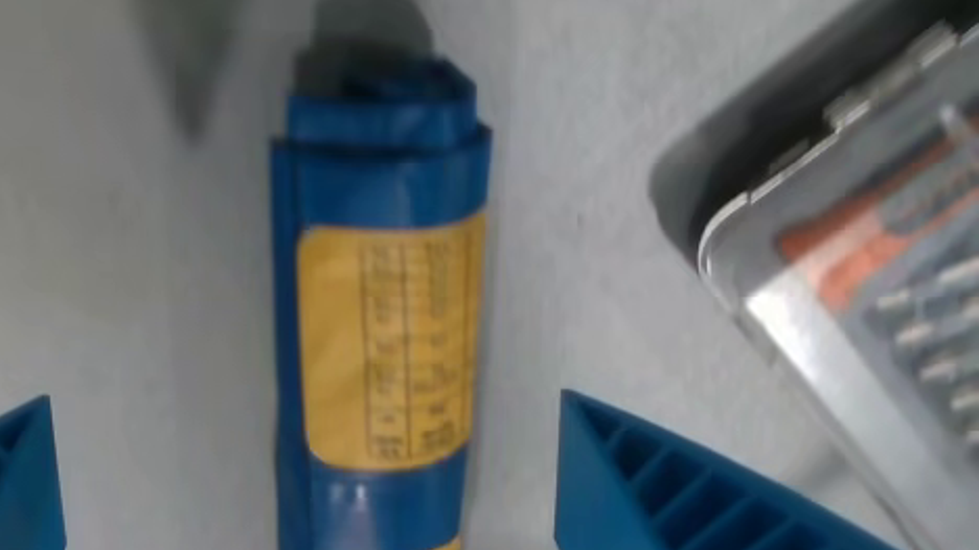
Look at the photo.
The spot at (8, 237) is 0.00 m above the table.
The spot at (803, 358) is 0.02 m above the table.
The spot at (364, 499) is 0.03 m above the table.
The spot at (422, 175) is 0.03 m above the table.
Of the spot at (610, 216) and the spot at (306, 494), the spot at (306, 494) is higher.
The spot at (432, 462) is 0.03 m above the table.
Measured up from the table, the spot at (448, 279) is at 0.03 m.
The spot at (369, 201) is 0.03 m above the table.
